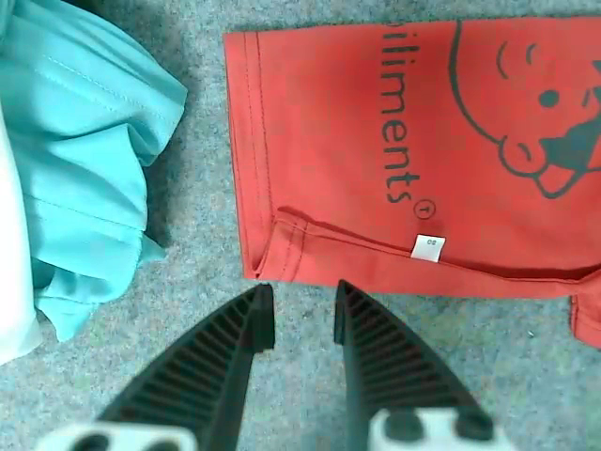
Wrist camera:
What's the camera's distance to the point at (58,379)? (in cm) 25.7 cm
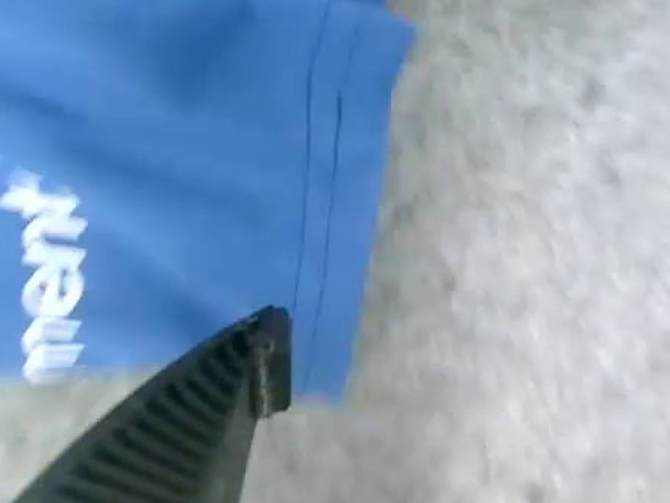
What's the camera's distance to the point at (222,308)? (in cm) 17.2 cm
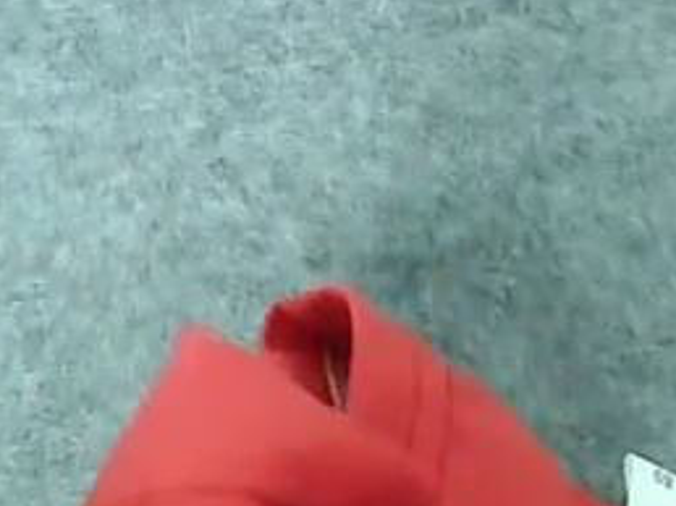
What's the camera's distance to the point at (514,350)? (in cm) 25.3 cm
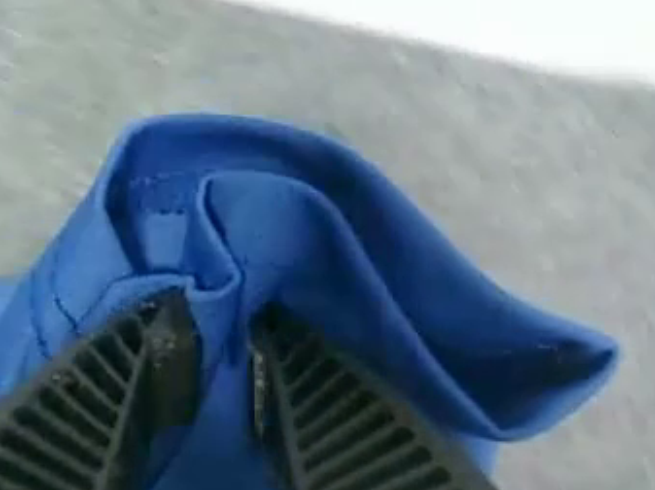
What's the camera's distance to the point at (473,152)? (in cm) 47.6 cm
